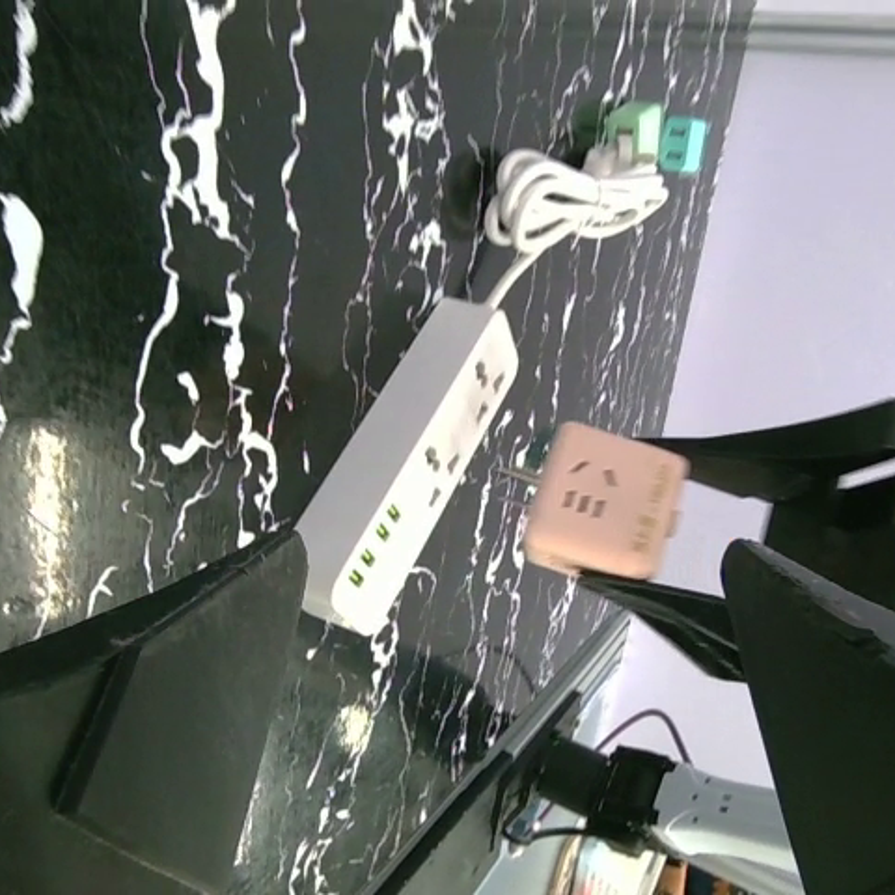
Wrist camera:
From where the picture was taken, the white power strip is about 292 mm away.
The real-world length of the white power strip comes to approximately 158 mm.
